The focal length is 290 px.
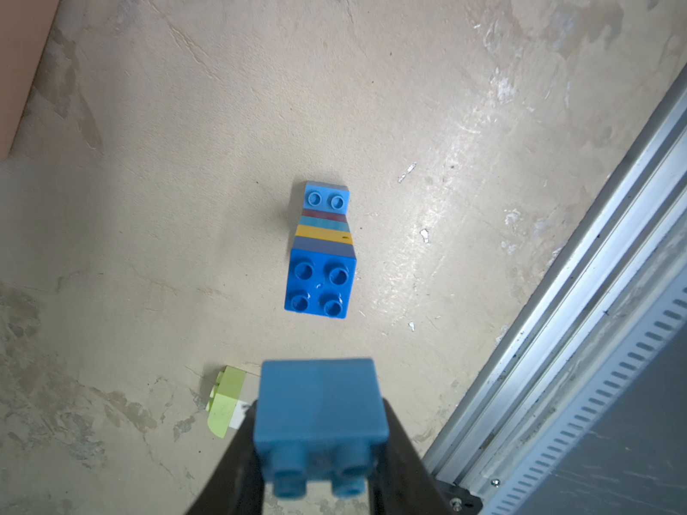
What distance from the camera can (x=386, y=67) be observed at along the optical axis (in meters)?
0.19

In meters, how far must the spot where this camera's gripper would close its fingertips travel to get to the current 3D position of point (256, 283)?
0.16

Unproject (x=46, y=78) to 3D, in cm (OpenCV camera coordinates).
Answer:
(-19.6, -11.0, 17.2)

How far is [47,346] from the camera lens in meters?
0.24

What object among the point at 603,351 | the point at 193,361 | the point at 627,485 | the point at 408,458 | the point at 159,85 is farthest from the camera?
the point at 627,485

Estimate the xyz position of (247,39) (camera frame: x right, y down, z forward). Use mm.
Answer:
(-62, -130, 176)

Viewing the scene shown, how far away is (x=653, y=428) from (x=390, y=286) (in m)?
0.33

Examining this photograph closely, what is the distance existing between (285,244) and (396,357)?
144mm

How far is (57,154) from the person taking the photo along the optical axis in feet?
0.62

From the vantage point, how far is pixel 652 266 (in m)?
0.26

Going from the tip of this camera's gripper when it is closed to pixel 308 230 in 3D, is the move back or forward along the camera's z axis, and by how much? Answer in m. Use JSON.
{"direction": "forward", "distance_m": 0.066}

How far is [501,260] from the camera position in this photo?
0.25 m

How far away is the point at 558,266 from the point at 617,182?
70 mm

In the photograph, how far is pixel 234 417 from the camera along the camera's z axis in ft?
0.80

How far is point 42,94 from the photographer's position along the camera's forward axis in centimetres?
17.5

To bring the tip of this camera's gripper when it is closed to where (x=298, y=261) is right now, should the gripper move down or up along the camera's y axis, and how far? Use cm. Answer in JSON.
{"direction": "up", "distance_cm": 4.6}

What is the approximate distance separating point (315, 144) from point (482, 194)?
131 mm

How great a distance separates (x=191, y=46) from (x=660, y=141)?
335 millimetres

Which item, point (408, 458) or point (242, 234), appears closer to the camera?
point (408, 458)

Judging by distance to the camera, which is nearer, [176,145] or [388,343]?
[176,145]

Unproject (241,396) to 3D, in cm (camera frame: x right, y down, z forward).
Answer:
(-9.0, 11.3, 24.9)

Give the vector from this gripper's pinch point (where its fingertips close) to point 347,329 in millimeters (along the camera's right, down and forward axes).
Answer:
(9, 12, 163)

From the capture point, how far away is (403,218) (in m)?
0.23

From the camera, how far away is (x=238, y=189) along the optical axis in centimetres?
20.8

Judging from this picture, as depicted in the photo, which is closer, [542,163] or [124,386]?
[542,163]

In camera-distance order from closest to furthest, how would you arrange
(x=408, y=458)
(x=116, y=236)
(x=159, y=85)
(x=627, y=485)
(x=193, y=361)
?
(x=408, y=458), (x=159, y=85), (x=116, y=236), (x=193, y=361), (x=627, y=485)

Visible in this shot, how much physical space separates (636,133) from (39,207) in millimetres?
442
